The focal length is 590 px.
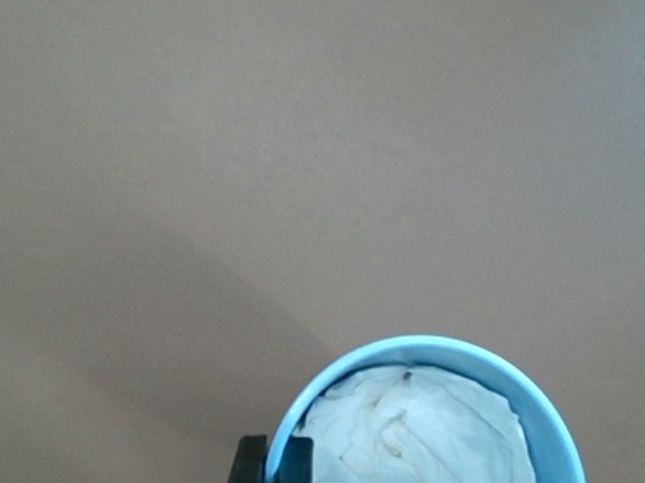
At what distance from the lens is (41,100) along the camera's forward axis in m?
0.28

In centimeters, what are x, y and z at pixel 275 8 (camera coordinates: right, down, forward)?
(-2.3, -11.4, 28.5)

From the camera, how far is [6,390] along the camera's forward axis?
0.27 m

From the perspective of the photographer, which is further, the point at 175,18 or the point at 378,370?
the point at 175,18

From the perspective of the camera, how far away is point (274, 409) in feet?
0.89

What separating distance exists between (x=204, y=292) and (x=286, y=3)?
0.14 m

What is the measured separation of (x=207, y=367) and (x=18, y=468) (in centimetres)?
10.2

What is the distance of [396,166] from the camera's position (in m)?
0.28

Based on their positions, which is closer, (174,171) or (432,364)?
(432,364)

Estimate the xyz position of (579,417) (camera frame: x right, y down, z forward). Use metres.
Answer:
(0.119, 0.082, 0.271)

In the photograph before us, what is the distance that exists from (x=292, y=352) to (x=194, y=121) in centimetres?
12.0

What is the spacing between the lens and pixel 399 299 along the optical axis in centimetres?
27.5

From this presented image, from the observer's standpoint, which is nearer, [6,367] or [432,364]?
[432,364]

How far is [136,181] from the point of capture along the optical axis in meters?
0.28

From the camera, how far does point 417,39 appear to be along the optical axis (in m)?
0.28

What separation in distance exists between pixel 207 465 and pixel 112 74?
0.19m

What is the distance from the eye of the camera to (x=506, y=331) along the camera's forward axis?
0.27m

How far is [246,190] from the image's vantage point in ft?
0.92

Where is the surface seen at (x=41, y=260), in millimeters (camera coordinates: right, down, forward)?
(-135, 9, 278)

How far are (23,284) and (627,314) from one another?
28.6 centimetres

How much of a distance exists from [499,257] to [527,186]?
36 millimetres
